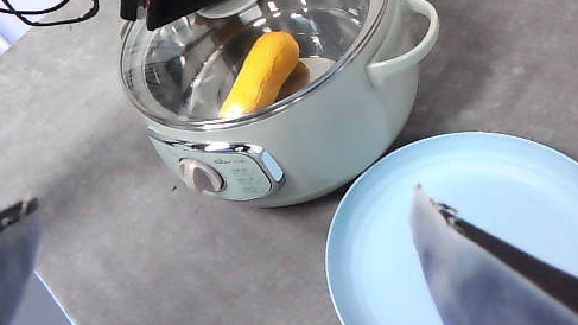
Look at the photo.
- the corn located at <260, 75> side relative to gripper (left/right): right
- depth at the corn located at <260, 75>: 455 millimetres
